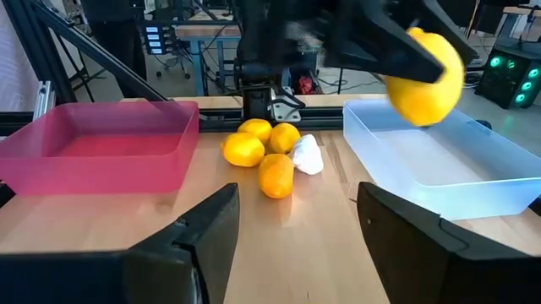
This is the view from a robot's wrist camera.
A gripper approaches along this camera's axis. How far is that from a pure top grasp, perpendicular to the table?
roughly 57 deg
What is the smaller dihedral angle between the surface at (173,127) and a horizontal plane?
roughly 85 deg
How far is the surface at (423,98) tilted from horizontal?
roughly 88 deg
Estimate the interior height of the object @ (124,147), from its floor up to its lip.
roughly 6.5 centimeters
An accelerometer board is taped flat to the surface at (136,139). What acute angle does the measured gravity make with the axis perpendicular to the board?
roughly 3 deg
